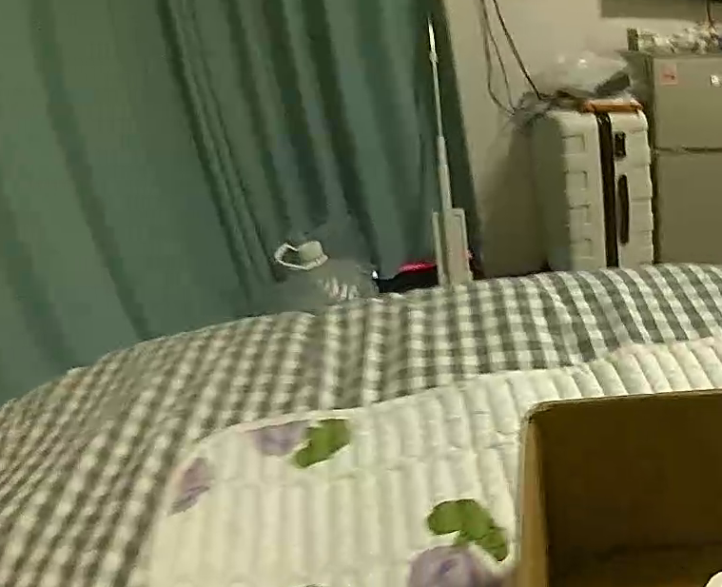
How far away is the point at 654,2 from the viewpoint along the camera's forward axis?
65.23 inches

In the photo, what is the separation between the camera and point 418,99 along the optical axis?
6.560 feet

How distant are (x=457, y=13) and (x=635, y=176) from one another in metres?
0.822

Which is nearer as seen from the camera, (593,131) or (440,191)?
(593,131)

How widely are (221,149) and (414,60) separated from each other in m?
0.734

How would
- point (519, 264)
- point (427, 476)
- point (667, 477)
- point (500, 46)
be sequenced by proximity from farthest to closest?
1. point (519, 264)
2. point (500, 46)
3. point (427, 476)
4. point (667, 477)

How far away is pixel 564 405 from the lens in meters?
0.197

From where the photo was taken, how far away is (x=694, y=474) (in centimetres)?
20.3

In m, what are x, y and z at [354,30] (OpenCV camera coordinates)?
(-0.069, -0.932, 1.928)

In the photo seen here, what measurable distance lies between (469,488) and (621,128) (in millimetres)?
1464

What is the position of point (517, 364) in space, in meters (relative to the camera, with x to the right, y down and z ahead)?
(0.105, 0.047, 0.382)

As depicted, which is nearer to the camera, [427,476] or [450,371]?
[427,476]

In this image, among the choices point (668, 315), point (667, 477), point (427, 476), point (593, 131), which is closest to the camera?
point (667, 477)

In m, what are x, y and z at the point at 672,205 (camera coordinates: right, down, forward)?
(0.900, -0.310, 1.575)

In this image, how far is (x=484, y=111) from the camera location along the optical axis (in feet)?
6.334

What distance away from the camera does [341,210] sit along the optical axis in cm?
215.9

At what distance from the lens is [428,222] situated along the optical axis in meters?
2.145

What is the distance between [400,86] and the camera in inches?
78.09

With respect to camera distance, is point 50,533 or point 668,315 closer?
point 50,533

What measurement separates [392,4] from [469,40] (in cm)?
30.0

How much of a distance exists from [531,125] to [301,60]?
0.818 m

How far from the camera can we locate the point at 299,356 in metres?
0.457

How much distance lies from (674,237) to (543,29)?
826mm
